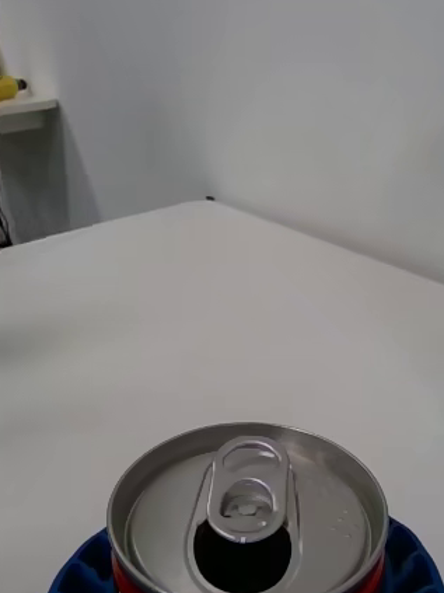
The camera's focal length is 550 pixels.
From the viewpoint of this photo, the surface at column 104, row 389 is 387 mm away.
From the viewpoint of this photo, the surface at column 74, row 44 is 1184 mm away.
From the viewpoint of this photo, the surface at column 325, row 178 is 602 mm away.
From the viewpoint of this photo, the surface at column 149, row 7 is 846 mm away.
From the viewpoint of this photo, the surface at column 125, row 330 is 468 mm away.
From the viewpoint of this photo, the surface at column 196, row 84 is 786 mm away.
